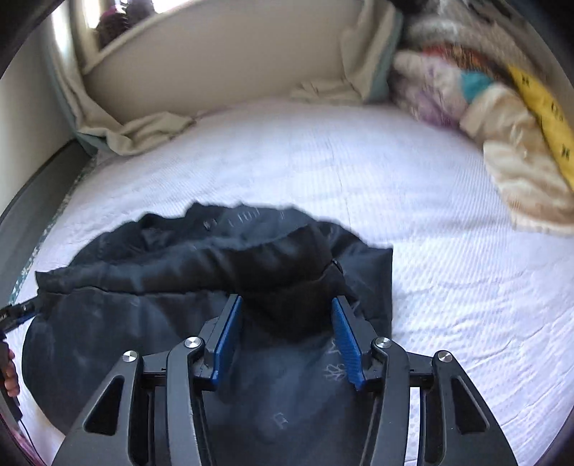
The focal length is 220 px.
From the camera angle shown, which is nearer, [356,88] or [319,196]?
[319,196]

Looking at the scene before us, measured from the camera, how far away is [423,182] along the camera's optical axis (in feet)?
0.866

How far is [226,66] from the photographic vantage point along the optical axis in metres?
0.599

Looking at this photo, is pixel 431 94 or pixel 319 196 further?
pixel 431 94

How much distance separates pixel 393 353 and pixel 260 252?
0.088 m

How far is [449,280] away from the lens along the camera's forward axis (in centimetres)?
17.3

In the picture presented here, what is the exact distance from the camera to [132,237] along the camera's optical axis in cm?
27.8

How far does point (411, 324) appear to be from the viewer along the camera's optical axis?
16.0 cm

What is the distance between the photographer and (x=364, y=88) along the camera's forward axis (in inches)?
19.92

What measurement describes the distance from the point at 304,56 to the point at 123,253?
81.4cm

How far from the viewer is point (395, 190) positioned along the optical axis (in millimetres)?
263

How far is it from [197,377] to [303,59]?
2.910ft

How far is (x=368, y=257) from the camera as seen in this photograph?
172 mm

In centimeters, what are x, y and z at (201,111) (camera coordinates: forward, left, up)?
(72.5, 32.9, 53.4)

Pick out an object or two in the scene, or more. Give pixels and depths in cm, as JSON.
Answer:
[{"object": "white mattress", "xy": [448, 251], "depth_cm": 19.2}]

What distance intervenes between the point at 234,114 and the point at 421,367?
790mm

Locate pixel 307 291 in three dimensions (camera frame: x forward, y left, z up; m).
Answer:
(0.128, -0.014, -0.027)

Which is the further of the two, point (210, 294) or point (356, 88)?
point (356, 88)
